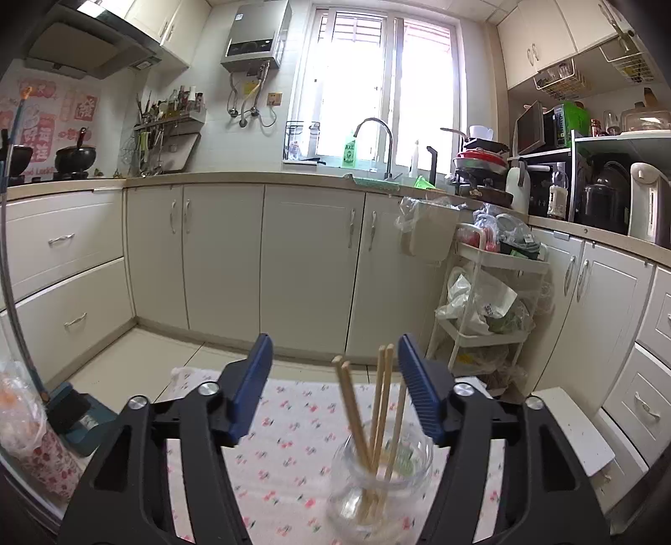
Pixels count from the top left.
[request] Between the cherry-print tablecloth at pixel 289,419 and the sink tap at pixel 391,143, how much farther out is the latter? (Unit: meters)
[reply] about 0.922m
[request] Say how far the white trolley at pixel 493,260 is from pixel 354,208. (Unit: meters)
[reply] about 0.513m
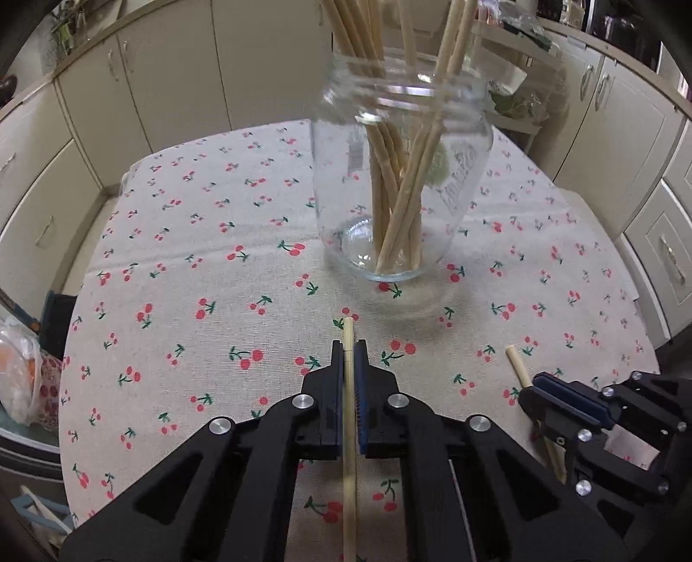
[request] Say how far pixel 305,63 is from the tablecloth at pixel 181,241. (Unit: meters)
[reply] about 0.821m
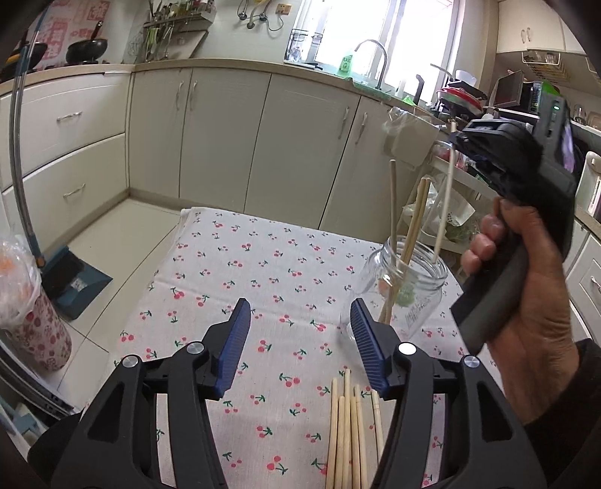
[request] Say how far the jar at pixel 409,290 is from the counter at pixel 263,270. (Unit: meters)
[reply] about 0.187m
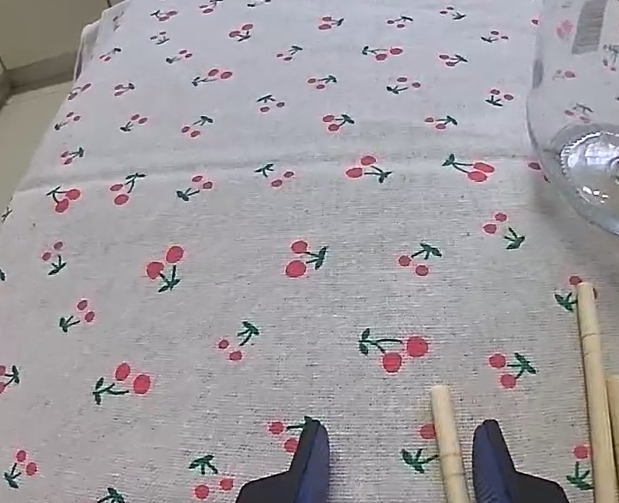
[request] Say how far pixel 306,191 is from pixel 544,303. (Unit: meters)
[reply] about 0.088m
